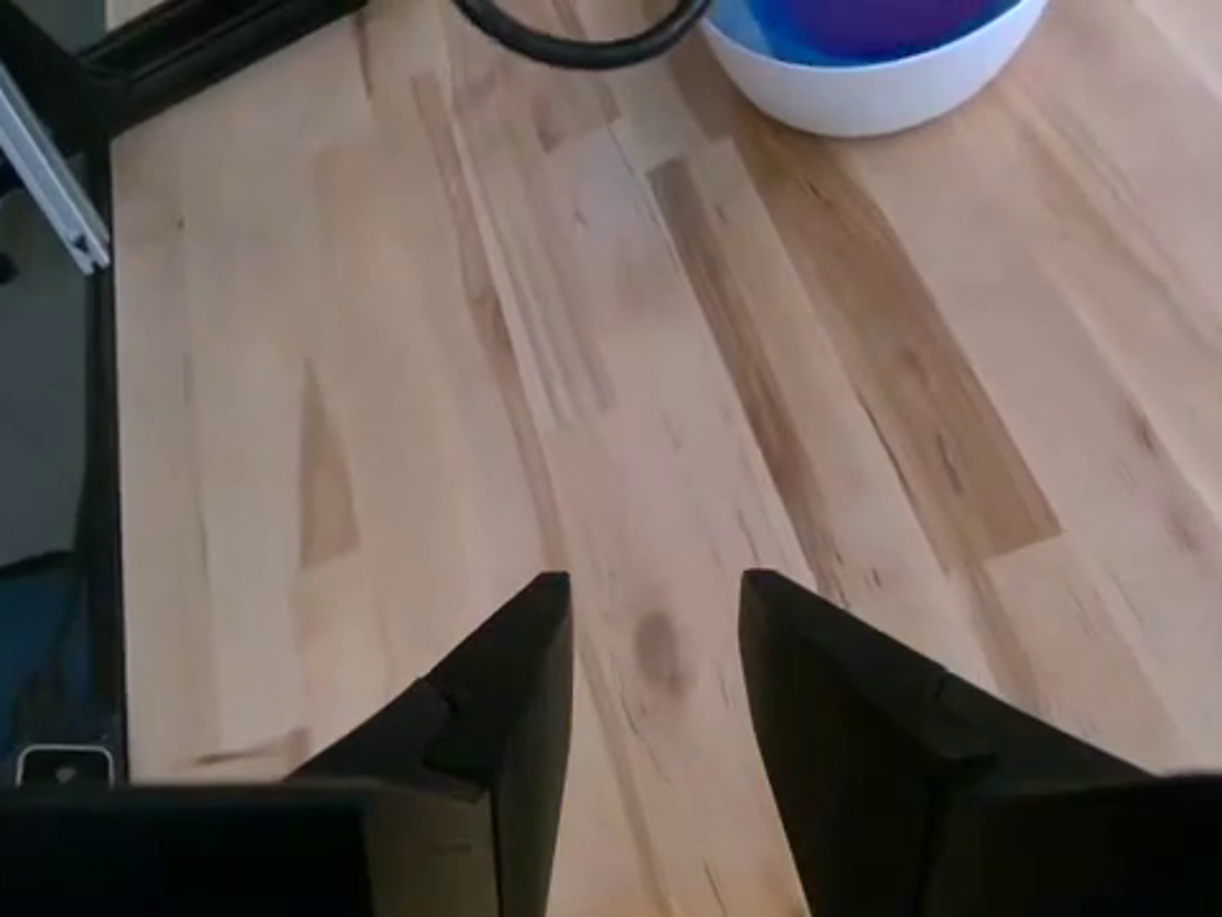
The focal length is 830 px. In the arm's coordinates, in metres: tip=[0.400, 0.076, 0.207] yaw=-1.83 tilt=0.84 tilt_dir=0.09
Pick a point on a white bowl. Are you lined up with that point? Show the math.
White bowl: pixel (846, 100)
Spot straight below the gripper: (835, 747)
Gap right in the image: about 0.037 m
Gap up in the image: about 0.250 m
Image right, in the arm's axes = (cos(yaw), sin(yaw)) = (cos(-1.83), sin(-1.83)) = (-0.256, -0.967)
Image up, in the arm's axes = (-sin(yaw), cos(yaw)) = (0.967, -0.256)
Move = gap right * image right + gap up * image up = 0.037 * (-0.256, -0.967) + 0.250 * (0.967, -0.256) = (0.232, -0.100) m
Goal = tip + move = (0.400, 0.076) + (0.232, -0.100) = (0.632, -0.024) m
Distance to move = sqrt(0.232^2 + (-0.100)^2) = 0.253 m
Lined up (within 0.02 m)? 0.253 >= 0.02, so no
